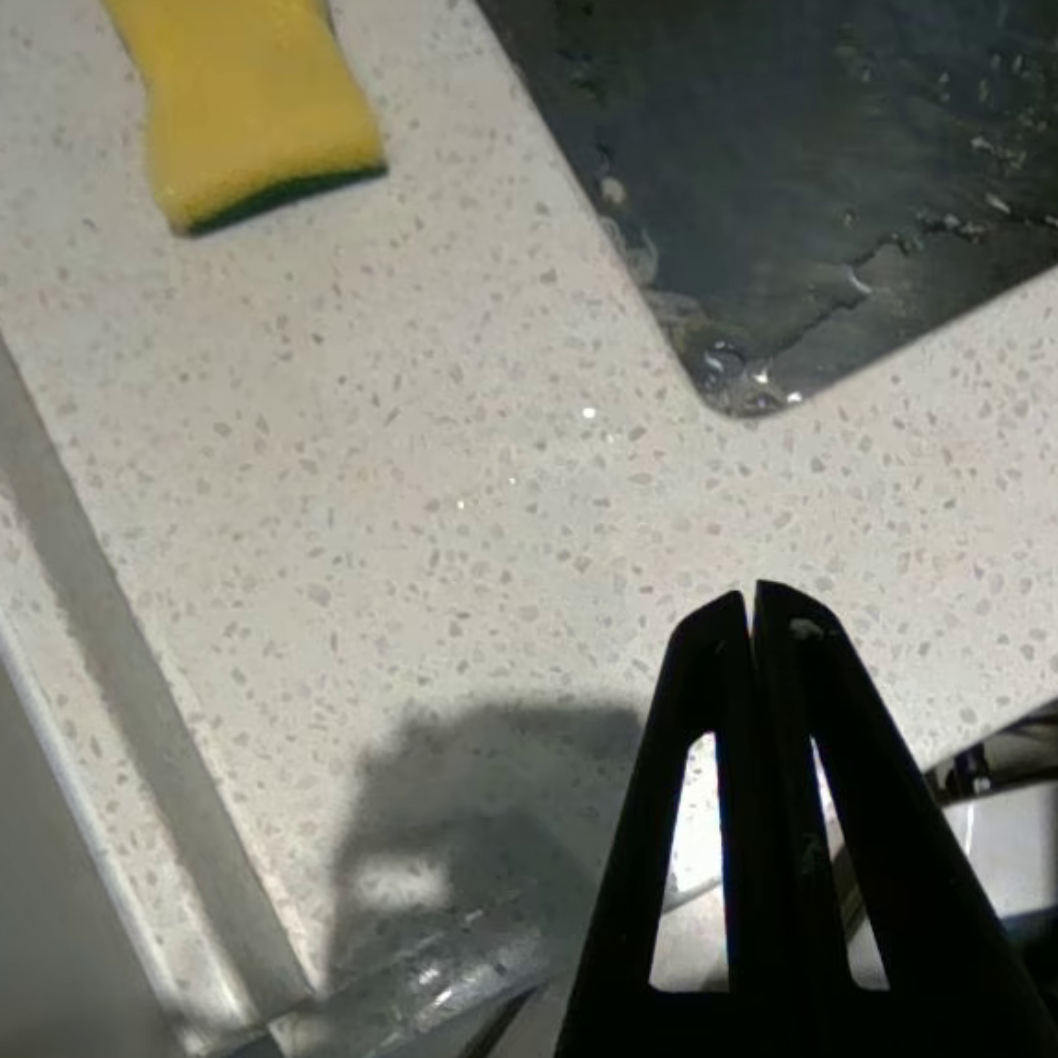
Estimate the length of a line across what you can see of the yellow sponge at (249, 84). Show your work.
Actual size ≈ 5.2 cm
Edges: (147, 112), (343, 60)
Apparent size = √((343 - 147)² + (112 - 60)²) = 203 px
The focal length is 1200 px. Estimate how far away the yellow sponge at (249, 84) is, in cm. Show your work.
Distance from the camera = focal length × actual size / apparent size = 1200 × 5.2 / 203 = 30.7 cm
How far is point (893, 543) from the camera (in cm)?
31.2
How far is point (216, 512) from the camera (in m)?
0.311
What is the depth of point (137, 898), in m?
0.257
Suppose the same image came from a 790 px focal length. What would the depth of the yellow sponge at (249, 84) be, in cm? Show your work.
Distance from the camera = focal length × actual size / apparent size = 790 × 5.2 / 203 = 20.2 cm
